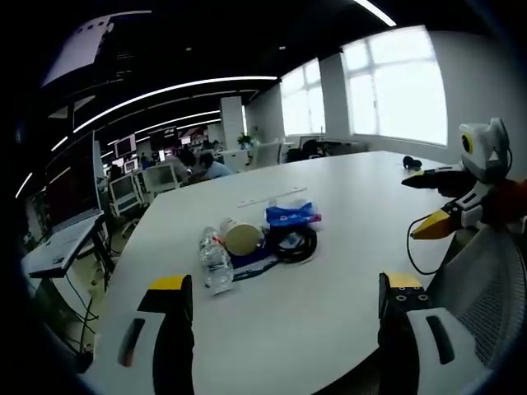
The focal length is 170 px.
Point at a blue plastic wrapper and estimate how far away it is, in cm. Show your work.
Pixel: (300, 216)
Endpoints: (266, 218), (315, 212)
Size in pixels = sqrt((315 - 266)**2 + (218 - 212)**2) = 49 px
Physical size ~ 12.4 cm
Distance from the camera = focal length * physical size / size in pixels = 170 * 12.4 / 49 = 43.0 cm
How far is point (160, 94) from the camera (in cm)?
324.0
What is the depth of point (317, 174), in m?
0.928
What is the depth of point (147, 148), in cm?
462.6
